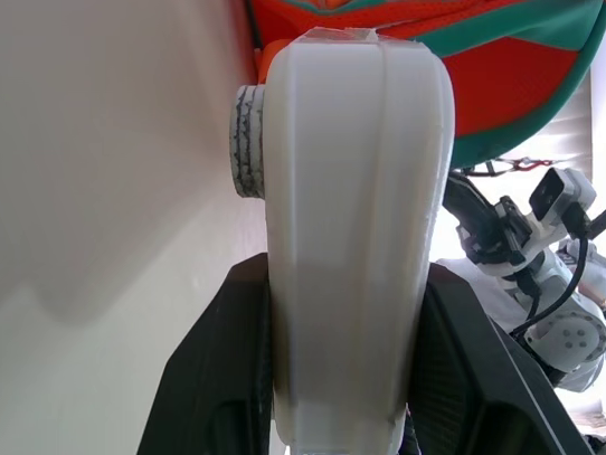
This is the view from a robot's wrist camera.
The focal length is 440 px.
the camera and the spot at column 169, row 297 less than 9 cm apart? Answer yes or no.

no

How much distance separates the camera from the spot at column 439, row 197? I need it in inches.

I'd say 2.5 in.

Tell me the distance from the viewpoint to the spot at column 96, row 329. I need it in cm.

Approximately 12.3 cm.

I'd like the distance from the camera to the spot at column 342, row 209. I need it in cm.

I'd say 6.5 cm.

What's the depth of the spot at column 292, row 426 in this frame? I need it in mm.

I'd say 82 mm.

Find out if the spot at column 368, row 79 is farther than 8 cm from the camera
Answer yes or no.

no

